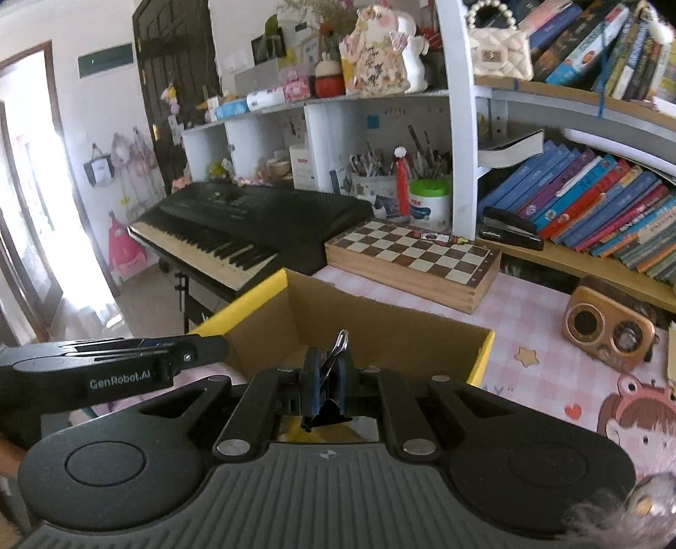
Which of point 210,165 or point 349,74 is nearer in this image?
point 349,74

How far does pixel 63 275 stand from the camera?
79.76 inches

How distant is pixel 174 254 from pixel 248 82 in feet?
2.442

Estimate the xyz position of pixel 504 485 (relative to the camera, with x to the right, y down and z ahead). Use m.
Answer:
(0.031, 0.036, 0.040)

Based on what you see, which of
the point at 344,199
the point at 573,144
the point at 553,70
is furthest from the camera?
the point at 344,199

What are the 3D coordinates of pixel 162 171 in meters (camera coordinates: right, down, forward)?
(-1.268, -0.849, 2.102)

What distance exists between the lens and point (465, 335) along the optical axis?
240 millimetres

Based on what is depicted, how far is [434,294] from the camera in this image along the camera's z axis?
0.444 metres

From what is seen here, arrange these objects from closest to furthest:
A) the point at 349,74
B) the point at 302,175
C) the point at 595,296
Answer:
1. the point at 595,296
2. the point at 349,74
3. the point at 302,175

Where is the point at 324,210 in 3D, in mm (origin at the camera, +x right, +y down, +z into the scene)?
(-4, -155, 674)

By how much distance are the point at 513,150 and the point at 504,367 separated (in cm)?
34.4

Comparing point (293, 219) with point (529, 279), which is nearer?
point (529, 279)

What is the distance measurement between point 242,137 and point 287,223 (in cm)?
53.1

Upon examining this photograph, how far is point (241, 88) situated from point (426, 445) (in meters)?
1.311

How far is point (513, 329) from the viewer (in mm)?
375

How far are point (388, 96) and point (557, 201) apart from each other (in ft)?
1.173

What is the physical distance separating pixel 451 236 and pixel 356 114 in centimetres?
51.2

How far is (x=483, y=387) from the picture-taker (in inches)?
12.20

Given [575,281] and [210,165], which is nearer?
[575,281]

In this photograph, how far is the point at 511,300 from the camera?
1.406 ft

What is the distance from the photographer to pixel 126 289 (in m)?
2.194

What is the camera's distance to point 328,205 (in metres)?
0.689

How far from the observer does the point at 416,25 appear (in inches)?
16.11
